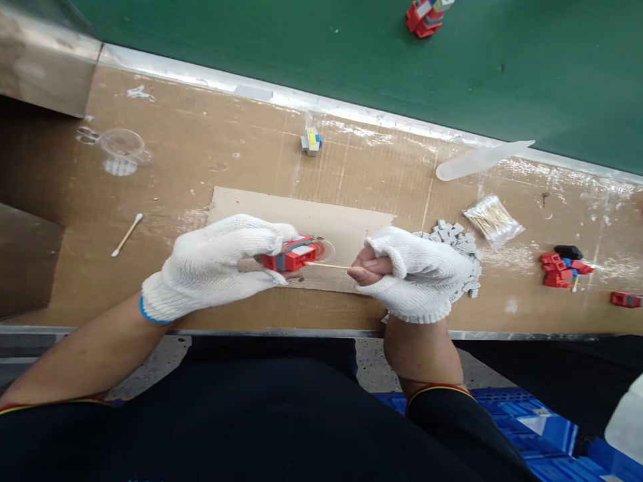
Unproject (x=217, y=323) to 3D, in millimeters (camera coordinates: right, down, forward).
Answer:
(-133, 141, 259)

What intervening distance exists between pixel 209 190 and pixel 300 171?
0.120 meters

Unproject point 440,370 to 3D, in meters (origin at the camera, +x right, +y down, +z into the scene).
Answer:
(0.146, 0.211, 0.267)

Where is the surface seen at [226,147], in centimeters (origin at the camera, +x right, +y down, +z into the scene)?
(-11.7, -15.1, 24.9)

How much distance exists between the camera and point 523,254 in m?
0.390

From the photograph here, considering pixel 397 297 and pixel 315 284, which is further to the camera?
pixel 315 284

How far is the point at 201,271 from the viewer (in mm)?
138

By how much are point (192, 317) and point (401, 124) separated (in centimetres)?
45.0

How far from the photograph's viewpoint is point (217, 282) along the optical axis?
0.156 metres

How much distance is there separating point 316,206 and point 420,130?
0.717 feet

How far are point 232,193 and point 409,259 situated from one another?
8.62 inches

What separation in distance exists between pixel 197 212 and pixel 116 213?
8.7 cm

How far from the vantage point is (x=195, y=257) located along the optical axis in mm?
131

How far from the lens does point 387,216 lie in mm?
306

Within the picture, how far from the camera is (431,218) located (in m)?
0.332

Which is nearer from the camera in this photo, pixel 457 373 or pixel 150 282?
pixel 150 282

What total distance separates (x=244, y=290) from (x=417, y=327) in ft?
0.618

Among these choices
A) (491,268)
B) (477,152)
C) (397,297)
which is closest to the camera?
(397,297)

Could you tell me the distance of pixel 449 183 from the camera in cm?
33.6

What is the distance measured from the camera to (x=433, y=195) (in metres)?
0.330

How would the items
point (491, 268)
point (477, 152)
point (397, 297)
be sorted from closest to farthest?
point (397, 297)
point (477, 152)
point (491, 268)

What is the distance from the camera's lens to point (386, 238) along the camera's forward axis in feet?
0.534
